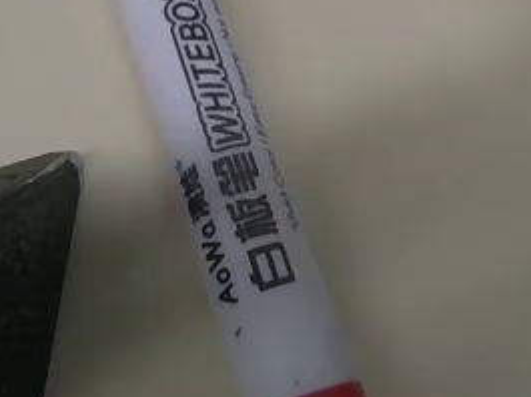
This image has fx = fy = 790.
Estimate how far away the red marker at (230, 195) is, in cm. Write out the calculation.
Real span ≈ 1.2 cm
Endpoints: (187, 211), (281, 178)
Span in pixels = √((281 - 187)² + (211 - 178)²) = 100 px
Distance = focal length × real span / span in pixels = 790 × 1.2 / 100 = 9.5 cm
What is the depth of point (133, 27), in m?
0.106
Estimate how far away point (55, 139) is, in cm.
10.6
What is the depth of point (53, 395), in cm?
9.0
